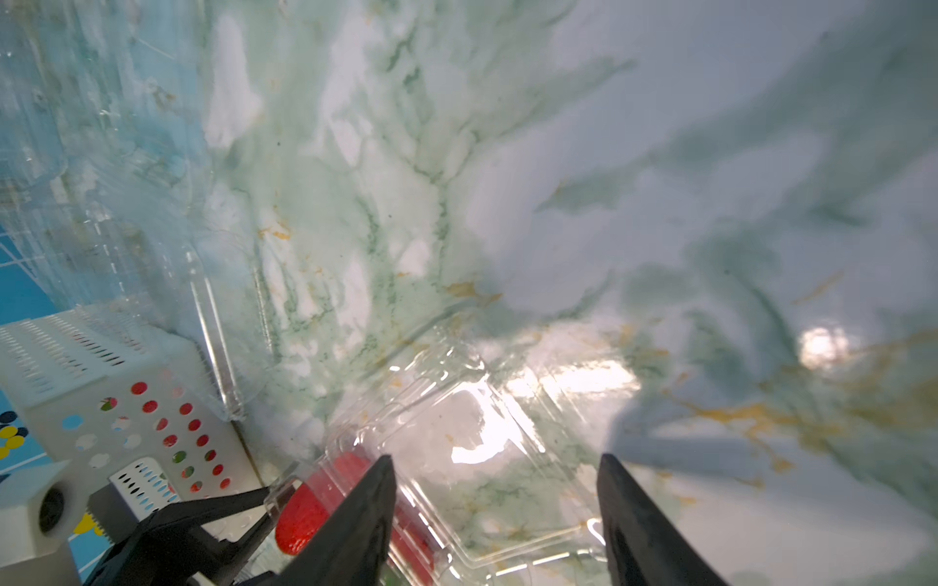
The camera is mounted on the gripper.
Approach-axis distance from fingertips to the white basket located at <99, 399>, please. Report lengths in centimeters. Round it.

9cm

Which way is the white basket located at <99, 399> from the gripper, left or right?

Left

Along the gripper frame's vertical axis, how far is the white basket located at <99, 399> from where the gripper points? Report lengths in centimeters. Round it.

6cm down

